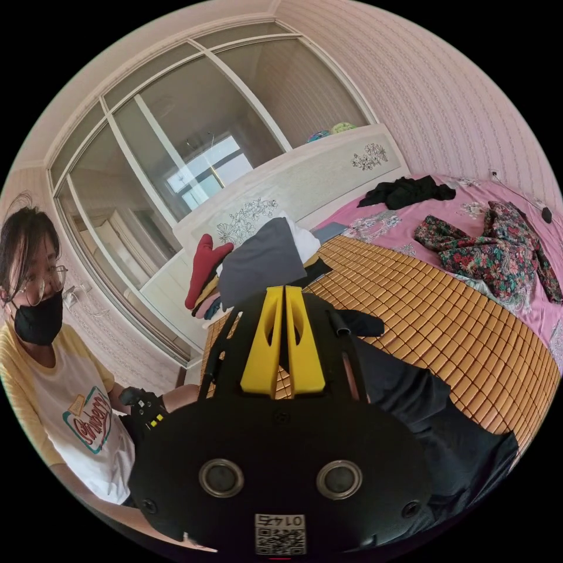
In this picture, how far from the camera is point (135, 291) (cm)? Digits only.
102.6
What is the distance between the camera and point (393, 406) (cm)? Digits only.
18.1
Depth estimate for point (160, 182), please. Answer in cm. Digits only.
84.0
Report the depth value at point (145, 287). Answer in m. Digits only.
1.046
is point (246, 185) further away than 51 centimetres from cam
Yes.
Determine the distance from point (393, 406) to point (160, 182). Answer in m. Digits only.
1.562
